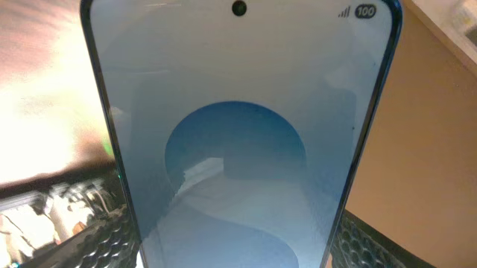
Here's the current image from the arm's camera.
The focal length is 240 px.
Question: how far the phone at x=241, y=80 from gripper fingers
Answer: I'd put it at 5.8 centimetres.

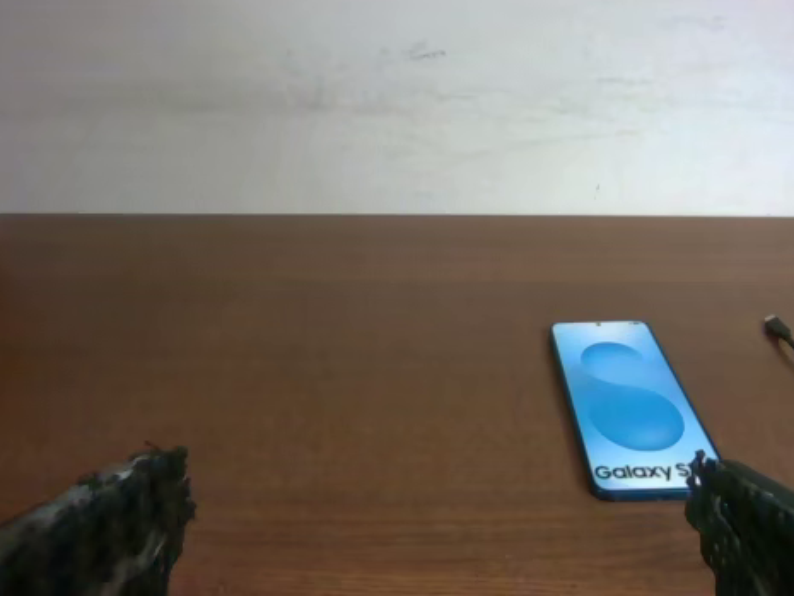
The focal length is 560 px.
Question: how far the phone at x=639, y=426 from gripper fingers
Answer: I'd put it at 26.3 centimetres.

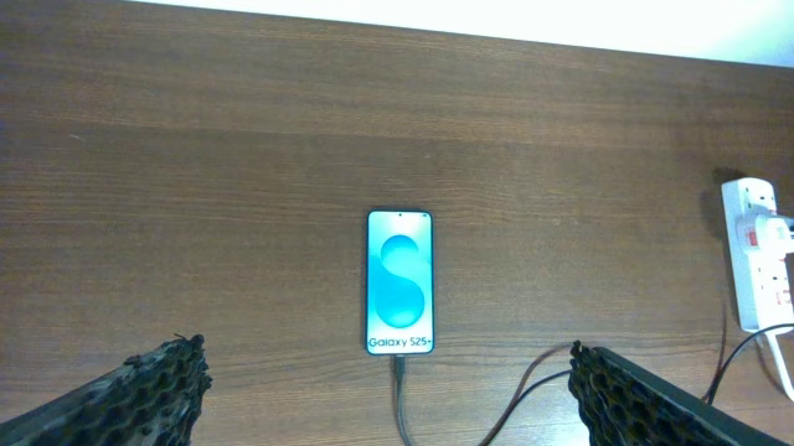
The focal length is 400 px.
Question: how far the phone at x=401, y=315 from gripper fingers
Answer: I'd put it at 35.2 centimetres.

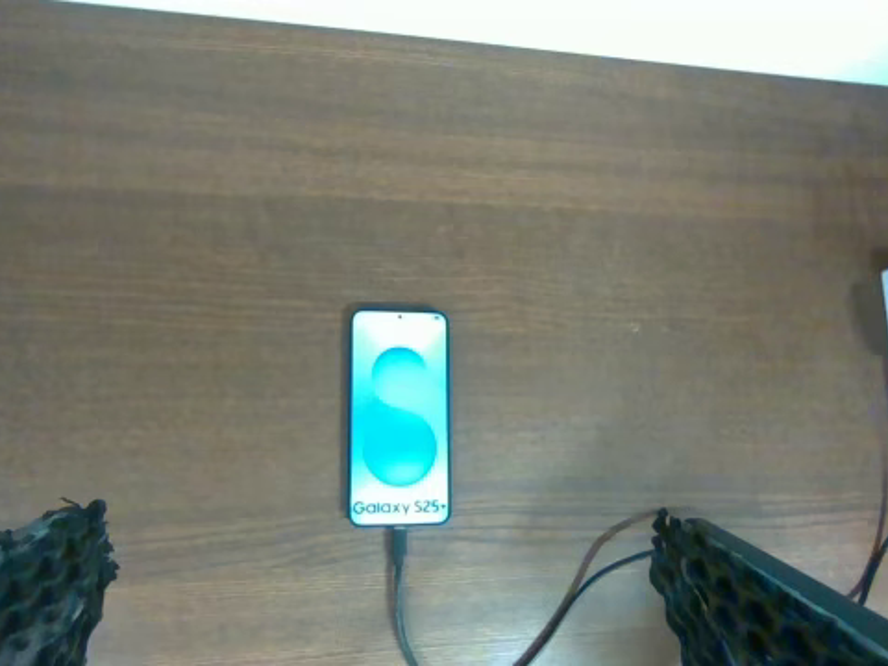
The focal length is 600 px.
Question: how far the phone at x=400, y=363 from gripper fingers
Answer: I'd put it at 35.7 centimetres.

